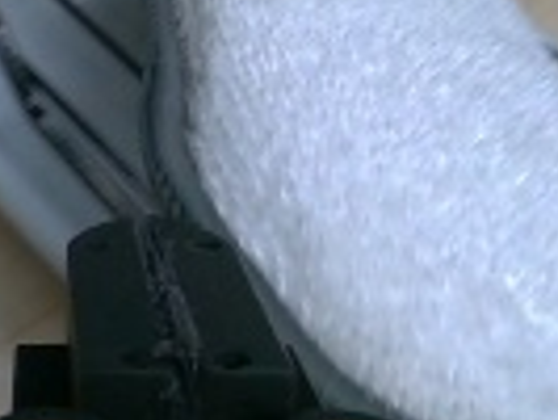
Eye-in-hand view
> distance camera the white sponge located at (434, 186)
13.6 cm
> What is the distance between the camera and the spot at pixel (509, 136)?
15.0 cm
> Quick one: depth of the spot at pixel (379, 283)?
12.2 cm
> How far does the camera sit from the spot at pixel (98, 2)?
19.4 cm
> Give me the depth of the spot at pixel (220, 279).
9.3 cm
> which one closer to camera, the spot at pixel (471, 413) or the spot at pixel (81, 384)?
The spot at pixel (81, 384)
